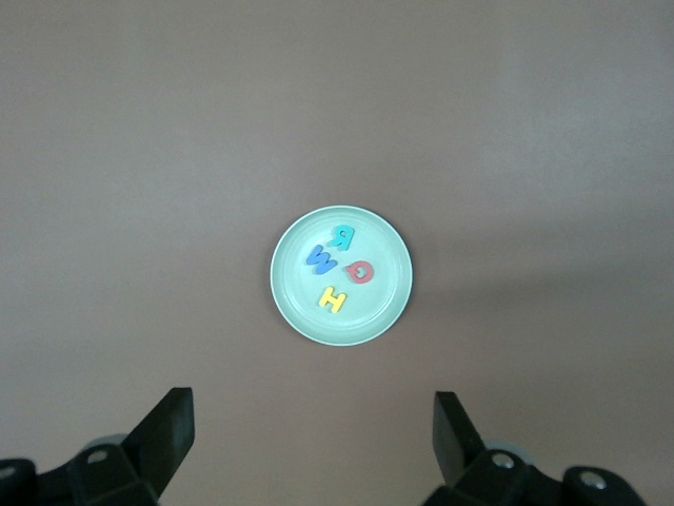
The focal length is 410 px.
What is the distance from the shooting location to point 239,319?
2.011ft

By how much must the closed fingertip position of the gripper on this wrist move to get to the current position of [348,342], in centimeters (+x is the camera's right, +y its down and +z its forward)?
(2.2, 6.0, 42.9)

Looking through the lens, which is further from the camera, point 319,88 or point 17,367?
point 17,367

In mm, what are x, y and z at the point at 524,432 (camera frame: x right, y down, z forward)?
(287, 272, 629)

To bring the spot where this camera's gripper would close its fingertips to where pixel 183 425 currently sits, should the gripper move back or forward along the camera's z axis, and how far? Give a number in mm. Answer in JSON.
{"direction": "back", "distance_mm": 22}

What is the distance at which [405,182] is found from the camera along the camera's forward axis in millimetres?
587

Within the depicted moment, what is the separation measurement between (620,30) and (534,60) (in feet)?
0.402

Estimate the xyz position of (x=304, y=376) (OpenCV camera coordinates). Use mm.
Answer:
(-54, 182, 623)

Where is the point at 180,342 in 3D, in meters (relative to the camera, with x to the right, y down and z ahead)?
(-0.243, 0.128, 0.618)

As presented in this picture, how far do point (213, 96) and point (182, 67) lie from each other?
58 mm

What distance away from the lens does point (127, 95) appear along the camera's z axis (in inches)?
22.72

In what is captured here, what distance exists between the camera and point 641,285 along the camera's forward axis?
600 millimetres

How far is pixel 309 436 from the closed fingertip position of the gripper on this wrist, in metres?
0.519

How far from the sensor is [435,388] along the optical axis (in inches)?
24.50

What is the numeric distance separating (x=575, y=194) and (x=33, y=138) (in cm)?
78.8

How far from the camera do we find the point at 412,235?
1.953ft

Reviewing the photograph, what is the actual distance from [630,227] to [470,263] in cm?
23.8

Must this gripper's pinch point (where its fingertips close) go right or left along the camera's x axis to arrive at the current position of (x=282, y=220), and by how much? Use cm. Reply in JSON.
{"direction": "left", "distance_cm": 7.3}

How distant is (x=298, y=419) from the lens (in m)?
0.631

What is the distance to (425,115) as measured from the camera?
576 millimetres

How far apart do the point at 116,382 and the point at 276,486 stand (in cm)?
29.9

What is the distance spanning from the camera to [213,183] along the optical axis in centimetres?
59.0

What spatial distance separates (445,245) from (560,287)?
0.183 meters

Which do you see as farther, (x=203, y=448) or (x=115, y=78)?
(x=203, y=448)
